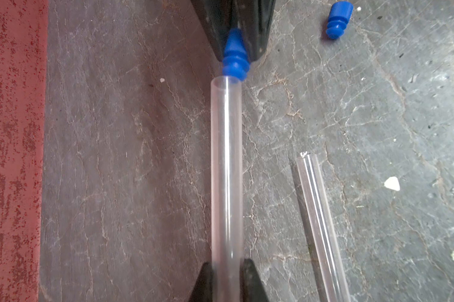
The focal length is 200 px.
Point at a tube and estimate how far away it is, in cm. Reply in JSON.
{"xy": [329, 266], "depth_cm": 14.7}
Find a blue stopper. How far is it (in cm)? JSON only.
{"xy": [341, 10], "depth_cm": 15.1}
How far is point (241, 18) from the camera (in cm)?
8.8
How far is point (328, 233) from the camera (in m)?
0.15
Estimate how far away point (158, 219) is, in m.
0.22
